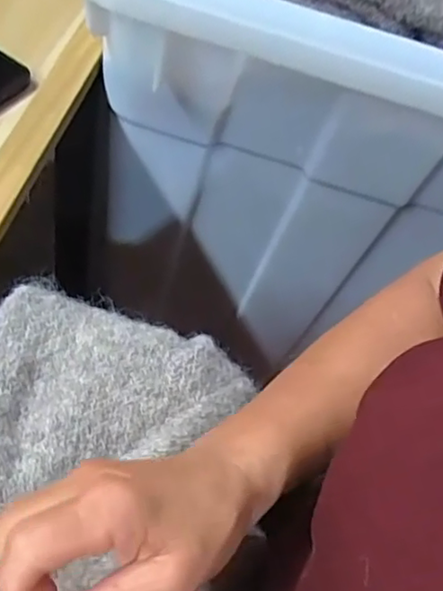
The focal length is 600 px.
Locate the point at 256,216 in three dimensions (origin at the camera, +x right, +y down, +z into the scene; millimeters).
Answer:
(29, -71, 628)

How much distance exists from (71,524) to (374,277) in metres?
0.49

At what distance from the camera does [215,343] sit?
39.5 cm

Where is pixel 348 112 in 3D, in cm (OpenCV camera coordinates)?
(9.0, -13.1, 51.0)

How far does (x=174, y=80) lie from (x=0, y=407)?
29.6cm

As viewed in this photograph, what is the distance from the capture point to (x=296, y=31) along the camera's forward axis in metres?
0.44

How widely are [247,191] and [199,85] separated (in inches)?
4.81

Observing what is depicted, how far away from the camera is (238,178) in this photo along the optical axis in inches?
23.37

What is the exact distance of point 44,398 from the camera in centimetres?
35.6

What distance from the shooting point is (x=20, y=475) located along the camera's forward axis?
33.6 centimetres

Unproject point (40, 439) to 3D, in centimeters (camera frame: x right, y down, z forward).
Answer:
(-11.0, 8.7, 34.2)

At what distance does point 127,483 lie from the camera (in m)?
0.22

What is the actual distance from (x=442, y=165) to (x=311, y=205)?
110 millimetres

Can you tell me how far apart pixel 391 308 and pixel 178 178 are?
1.040 feet

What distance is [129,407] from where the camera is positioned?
35.1 centimetres

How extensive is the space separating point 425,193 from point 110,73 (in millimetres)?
285

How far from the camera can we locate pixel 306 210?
23.88 inches

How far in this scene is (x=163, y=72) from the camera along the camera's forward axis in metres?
0.50
